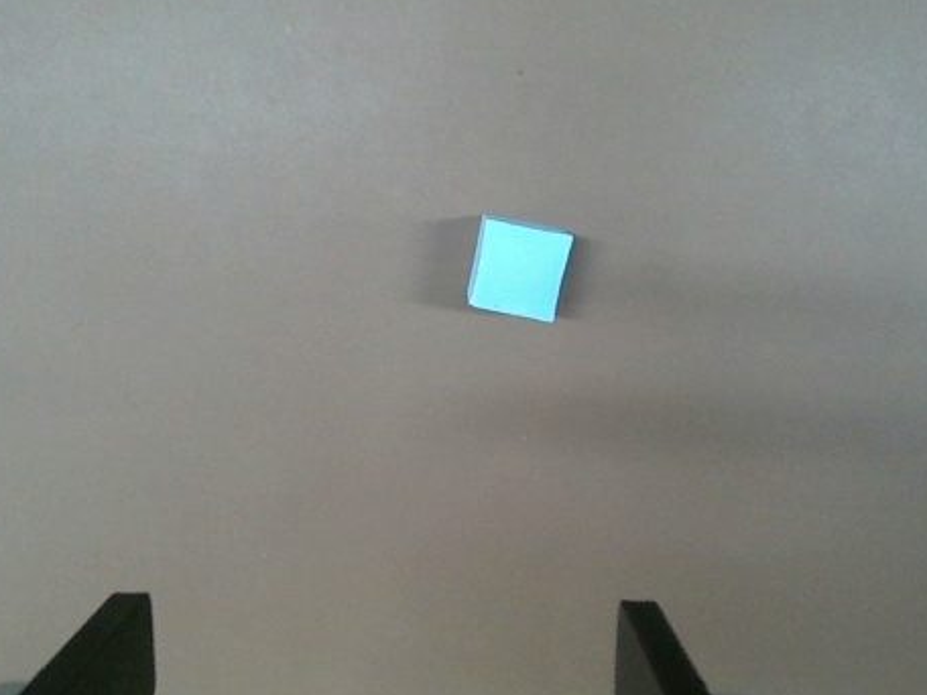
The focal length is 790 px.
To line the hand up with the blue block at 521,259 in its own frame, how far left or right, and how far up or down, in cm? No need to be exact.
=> right 7, then up 9
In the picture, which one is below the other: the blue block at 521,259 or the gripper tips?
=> the gripper tips
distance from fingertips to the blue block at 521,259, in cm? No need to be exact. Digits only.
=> 39
